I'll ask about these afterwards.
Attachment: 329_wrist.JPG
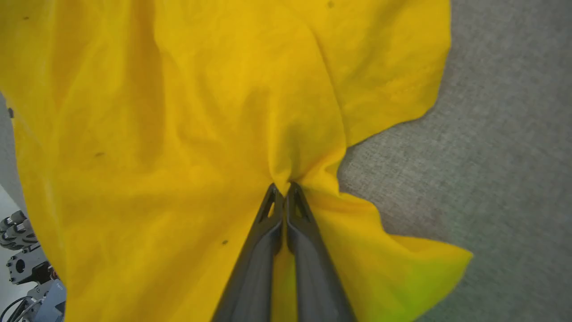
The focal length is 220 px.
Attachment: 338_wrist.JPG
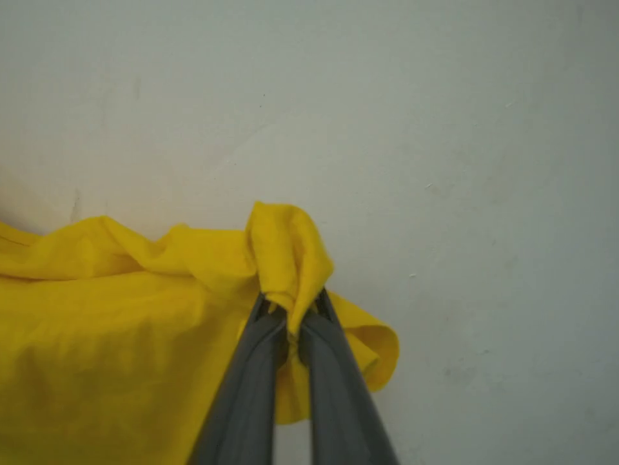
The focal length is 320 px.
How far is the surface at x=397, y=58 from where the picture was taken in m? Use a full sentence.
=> Along the camera's viewing axis, the surface at x=397, y=58 is 0.147 m out.
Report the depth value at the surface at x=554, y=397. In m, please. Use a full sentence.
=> Looking through the camera, the surface at x=554, y=397 is about 0.244 m away.
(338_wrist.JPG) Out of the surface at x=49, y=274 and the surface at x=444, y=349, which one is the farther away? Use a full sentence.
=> Measured from the camera, the farther of the surface at x=49, y=274 and the surface at x=444, y=349 is the surface at x=444, y=349.
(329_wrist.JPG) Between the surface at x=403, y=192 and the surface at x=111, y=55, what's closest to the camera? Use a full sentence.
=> Between the surface at x=403, y=192 and the surface at x=111, y=55, the one closer to the camera is the surface at x=403, y=192.
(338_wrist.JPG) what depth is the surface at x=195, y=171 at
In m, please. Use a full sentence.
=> The camera's distance to the surface at x=195, y=171 comes out to 0.171 m.
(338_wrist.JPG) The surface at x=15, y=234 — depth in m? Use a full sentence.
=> As far as I can tell, the surface at x=15, y=234 is 0.177 m from the camera.
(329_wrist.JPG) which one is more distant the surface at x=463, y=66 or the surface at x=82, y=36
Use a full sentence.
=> From the camera's viewpoint, the farther of the surface at x=463, y=66 and the surface at x=82, y=36 is the surface at x=82, y=36.
